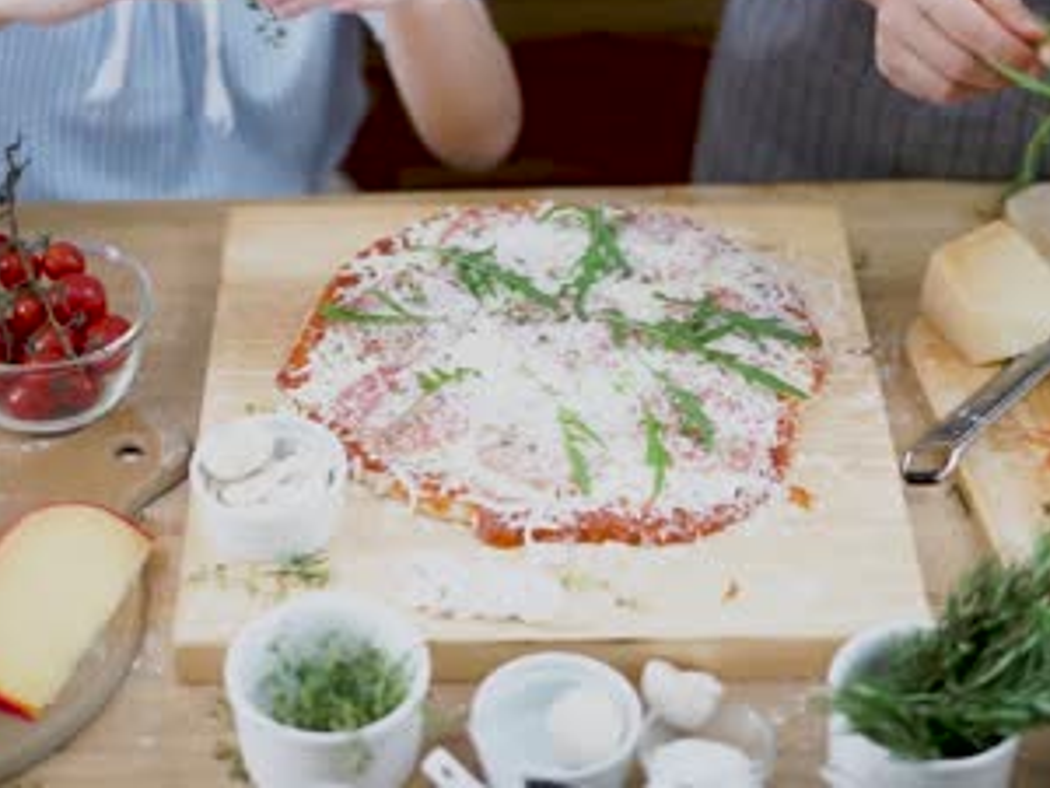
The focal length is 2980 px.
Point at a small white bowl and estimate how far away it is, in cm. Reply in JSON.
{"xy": [281, 513], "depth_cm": 153.0}
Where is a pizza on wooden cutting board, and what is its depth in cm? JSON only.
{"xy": [565, 372], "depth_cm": 166.1}
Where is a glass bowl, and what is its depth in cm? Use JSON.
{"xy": [43, 379], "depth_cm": 163.4}
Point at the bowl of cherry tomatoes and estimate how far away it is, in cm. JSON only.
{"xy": [40, 330], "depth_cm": 165.8}
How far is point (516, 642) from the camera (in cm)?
150.6
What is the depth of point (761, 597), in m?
1.53
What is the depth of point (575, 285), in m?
1.72
